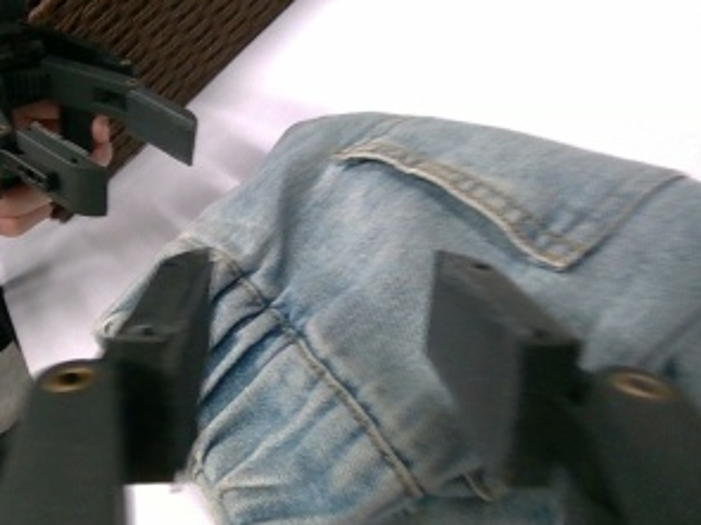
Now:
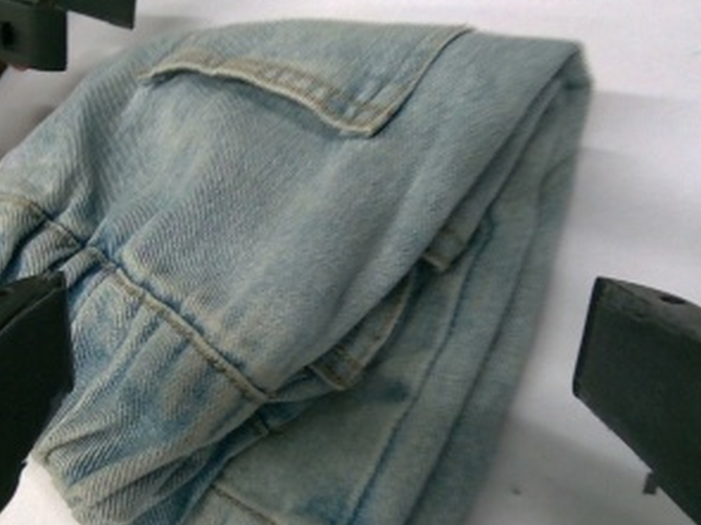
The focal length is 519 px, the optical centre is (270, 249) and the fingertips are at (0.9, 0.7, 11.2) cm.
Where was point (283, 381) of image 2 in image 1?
[441, 483]
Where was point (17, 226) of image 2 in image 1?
[219, 280]
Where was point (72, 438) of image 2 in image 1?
[247, 485]
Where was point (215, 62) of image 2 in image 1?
[410, 161]
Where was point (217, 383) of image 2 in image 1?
[385, 476]
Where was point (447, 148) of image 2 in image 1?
[642, 302]
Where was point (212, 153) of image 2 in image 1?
[401, 251]
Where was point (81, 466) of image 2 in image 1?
[252, 512]
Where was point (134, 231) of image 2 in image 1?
[316, 305]
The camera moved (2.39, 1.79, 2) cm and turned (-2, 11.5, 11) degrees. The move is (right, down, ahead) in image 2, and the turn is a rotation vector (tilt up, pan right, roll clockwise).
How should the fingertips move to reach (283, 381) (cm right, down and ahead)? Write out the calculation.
In image 1: (441, 483)
Lens distortion: small
With the camera's turn undone = (441, 483) rotated by (2, -11.5, -11) degrees = (367, 426)
Parallax in x = 367 - 283 = 84 px
Pixels from centre = 367 - 270 = 97 px
Depth = (focal length · move right - pixels from centre · move ahead) / parallax = (519 · 2.39 - 97 · 2) / 84 = (1240.41 - 194) / 84 = 1046.41 / 84 = 12.5 cm
Right of the camera = (x - centre x) · depth / focal length = (283 - 270) · 12.5 / 519 = 0.3 cm
Down from the camera = (y - centre y) · depth / focal length = (381 - 249) · 12.5 / 519 = 3.2 cm
Offset = (right, down, depth) - fingertips = (0.3, 3.2, 12.5) - (0.9, 0.7, 11.2) = (-0.6, 2.5, 1.3) cm
Is that point where the fingertips would close? no
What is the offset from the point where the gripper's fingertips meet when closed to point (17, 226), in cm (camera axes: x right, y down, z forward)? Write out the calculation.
In image 1: (219, 280)
Lens distortion: small
With the camera's turn undone = (219, 280) rotated by (2, -11.5, -11) degrees = (117, 283)
Parallax in x = 117 - 17 = 100 px
Pixels from centre = 117 - 270 = -153 px
Depth = (focal length · move right - pixels from centre · move ahead) / parallax = (519 · 2.39 - (-153) · 2) / 100 = (1240.41 - (-306)) / 100 = 1546.41 / 100 = 15.5 cm
Right of the camera = (x - centre x) · depth / focal length = (17 - 270) · 15.5 / 519 = -7.6 cm
Down from the camera = (y - centre y) · depth / focal length = (226 - 249) · 15.5 / 519 = -0.7 cm
Offset = (right, down, depth) - fingertips = (-7.6, -0.7, 15.5) - (0.9, 0.7, 11.2) = (-8.5, -1.4, 4.3) cm
Is that point where the fingertips would close? no
